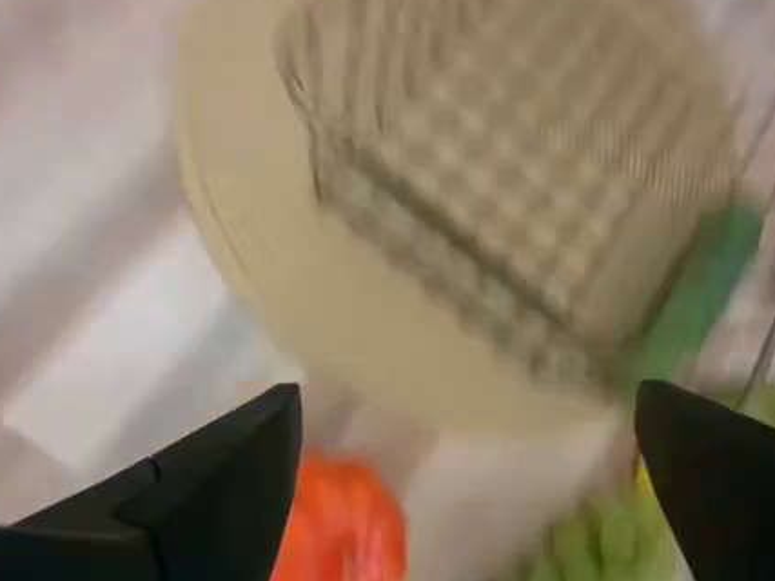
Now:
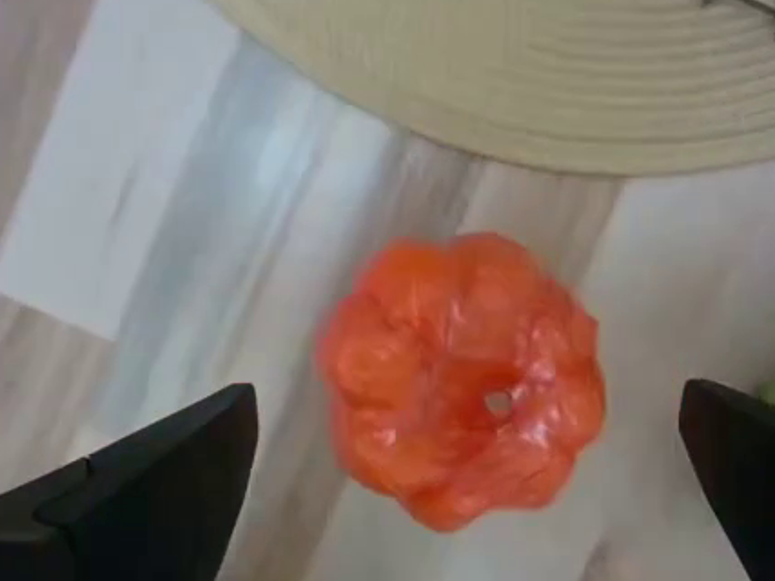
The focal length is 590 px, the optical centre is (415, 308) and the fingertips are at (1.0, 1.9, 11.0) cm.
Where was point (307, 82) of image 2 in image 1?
[263, 332]
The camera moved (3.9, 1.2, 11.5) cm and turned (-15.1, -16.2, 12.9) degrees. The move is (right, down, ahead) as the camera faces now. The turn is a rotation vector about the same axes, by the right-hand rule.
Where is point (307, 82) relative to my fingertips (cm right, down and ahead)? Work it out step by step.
In image 1: (263, 332)
Lens distortion: small
With the camera's turn undone = (263, 332) rotated by (15.1, 16.2, -12.9) degrees = (423, 191)
Disparity in x = 423 - 307 = 116 px
Pixels from centre = 423 - 415 = 8 px
Depth = (focal length * move right - pixels from centre * move ahead) / disparity = (590 * 3.9 - 8 * 11.5) / 116 = (2301 - 92) / 116 = 2209 / 116 = 19.0 cm
Right of the camera = (x - centre x) * depth / focal length = (307 - 415) * 19.0 / 590 = -3.5 cm
Down from the camera = (y - centre y) * depth / focal length = (82 - 308) * 19.0 / 590 = -7.3 cm
Offset = (right, down, depth) - fingertips = (-3.5, -7.3, 19.0) - (1.0, 1.9, 11.0) = (-4.5, -9.2, 8.0) cm
Between the fingers? no
